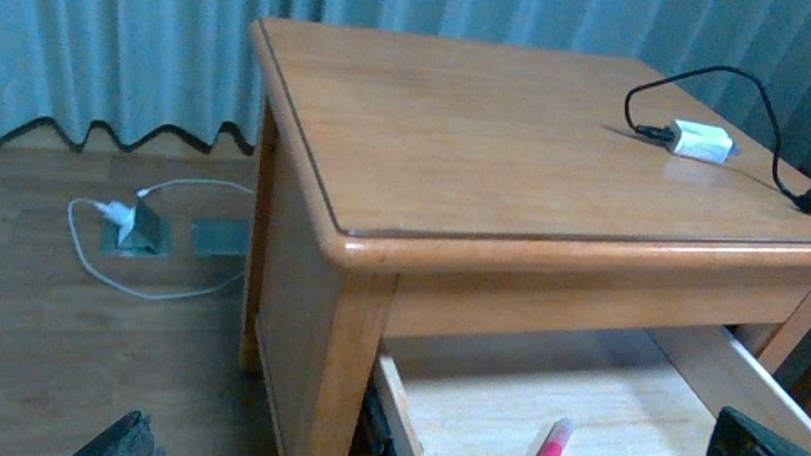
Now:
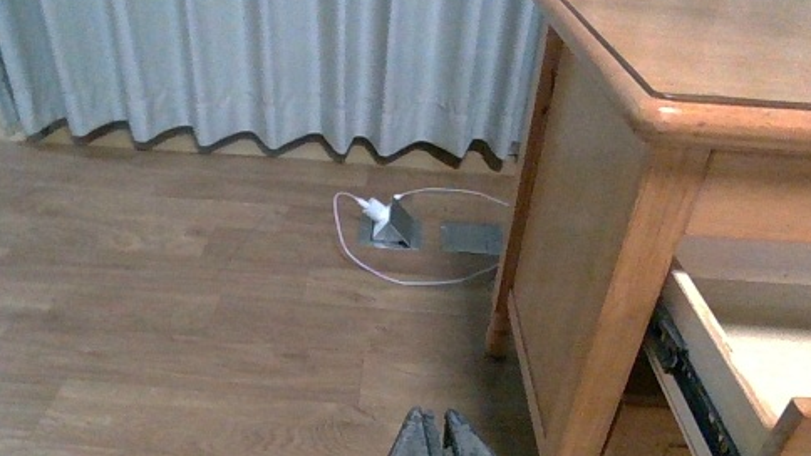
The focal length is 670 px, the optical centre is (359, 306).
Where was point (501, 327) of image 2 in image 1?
[251, 348]
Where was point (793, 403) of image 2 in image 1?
out of view
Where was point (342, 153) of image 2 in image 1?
[79, 142]
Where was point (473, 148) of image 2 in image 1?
[224, 130]
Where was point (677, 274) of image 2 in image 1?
[383, 360]
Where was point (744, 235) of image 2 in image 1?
[435, 331]
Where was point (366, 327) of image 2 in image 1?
[113, 354]
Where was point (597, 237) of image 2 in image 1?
[312, 322]
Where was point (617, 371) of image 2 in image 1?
[339, 444]
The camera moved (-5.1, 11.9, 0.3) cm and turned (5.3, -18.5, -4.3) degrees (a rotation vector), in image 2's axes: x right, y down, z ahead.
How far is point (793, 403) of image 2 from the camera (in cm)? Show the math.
In image 1: out of view, so can't triangulate
Depth by eye ≈ 31.2 cm
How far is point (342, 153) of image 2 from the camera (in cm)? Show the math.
In image 1: (79, 142)
Lens distortion: small
Without the rotation = (79, 142) rotated by (-5.3, 18.5, 4.3) degrees = (322, 205)
Disparity in y = 205 − 153 = 52 px
Pixels from centre = 205 − 306 = -101 px
Depth = (focal length × move down − pixels from centre × move ahead) / disparity = (670 × 11.9 − (-101) × 0.3) / 52 = (7973 − (-30.3)) / 52 = 8003.3 / 52 = 153.9 cm
